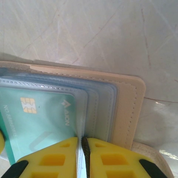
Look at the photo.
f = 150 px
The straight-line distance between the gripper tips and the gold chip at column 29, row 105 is 4.2 cm.
